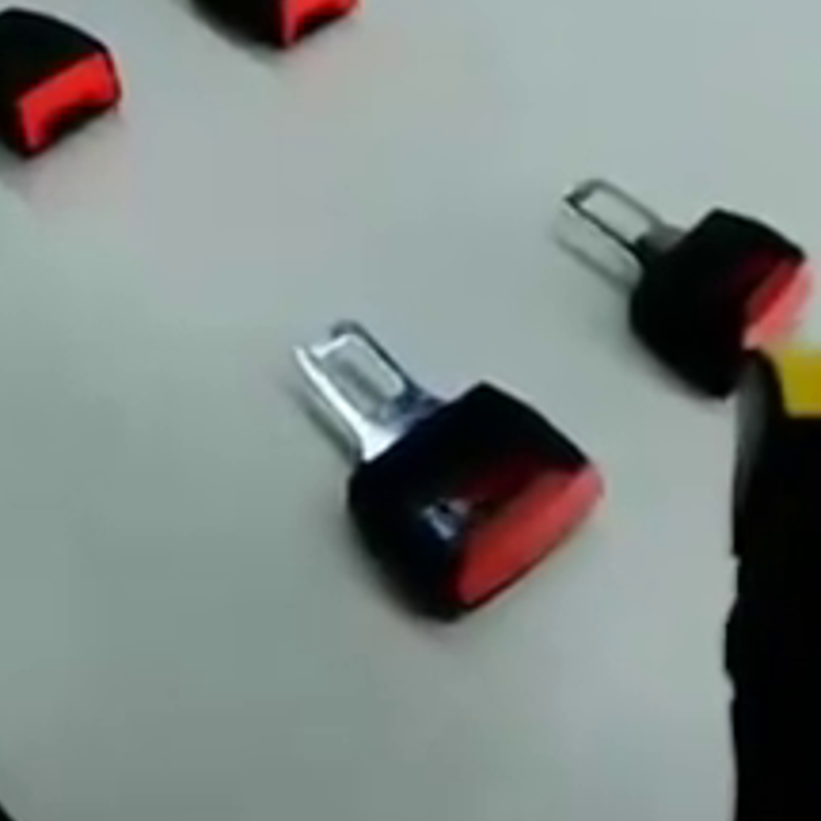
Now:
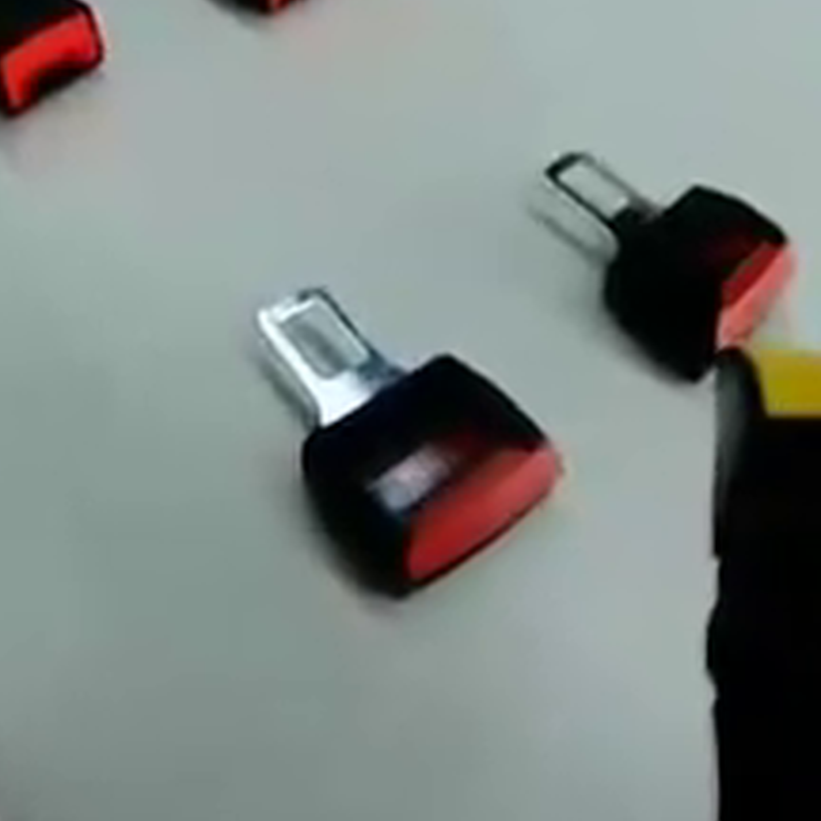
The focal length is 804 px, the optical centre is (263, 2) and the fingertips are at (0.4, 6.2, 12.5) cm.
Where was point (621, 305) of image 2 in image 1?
[647, 328]
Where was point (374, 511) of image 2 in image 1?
[424, 538]
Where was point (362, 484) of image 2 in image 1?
[413, 513]
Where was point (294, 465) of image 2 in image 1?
[339, 497]
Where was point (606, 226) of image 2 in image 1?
[629, 251]
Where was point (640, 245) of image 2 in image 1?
[664, 268]
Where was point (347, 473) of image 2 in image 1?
[396, 503]
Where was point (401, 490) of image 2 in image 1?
[450, 517]
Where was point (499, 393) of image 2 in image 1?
[540, 419]
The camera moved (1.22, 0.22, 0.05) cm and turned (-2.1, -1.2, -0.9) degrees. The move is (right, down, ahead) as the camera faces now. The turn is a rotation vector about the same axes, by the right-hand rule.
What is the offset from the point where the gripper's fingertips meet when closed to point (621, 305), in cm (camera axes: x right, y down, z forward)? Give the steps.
Same point in image 1: (647, 328)
Lens distortion: too large to triangulate
Depth ≈ 20.8 cm
Right of the camera ≈ 10.5 cm
Down from the camera ≈ 9.0 cm
From the fingertips = (right, down, depth) - fingertips = (10.5, 9.0, 20.8) - (0.4, 6.2, 12.5) = (10.1, 2.8, 8.3) cm
Between the fingers? no
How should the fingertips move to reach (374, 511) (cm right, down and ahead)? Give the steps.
Same point in image 1: (424, 538)
Lens distortion: too large to triangulate
Depth ≈ 14.9 cm
Right of the camera ≈ 2.4 cm
Down from the camera ≈ 11.1 cm
From the fingertips = (right, down, depth) - fingertips = (2.4, 11.1, 14.9) - (0.4, 6.2, 12.5) = (2.0, 4.9, 2.4) cm
Between the fingers? no
